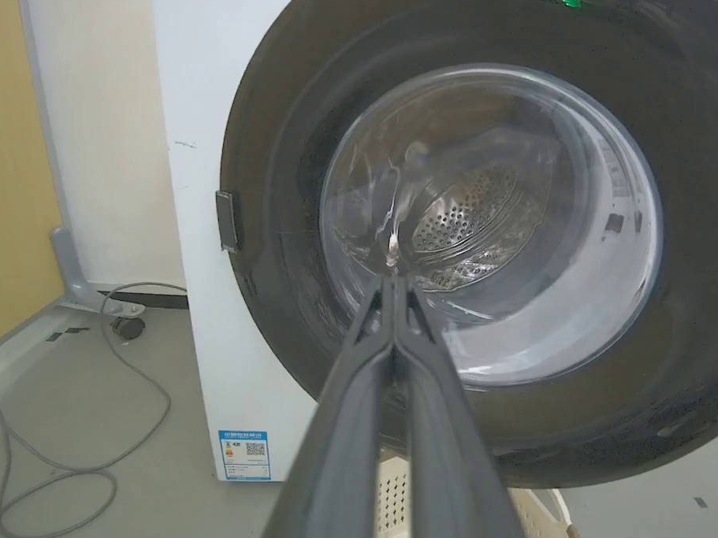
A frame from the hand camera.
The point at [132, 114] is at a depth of 36 in.
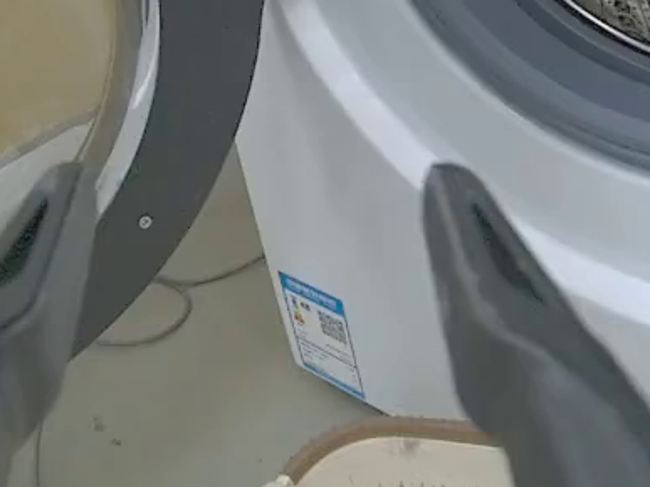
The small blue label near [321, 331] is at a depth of 27 in.
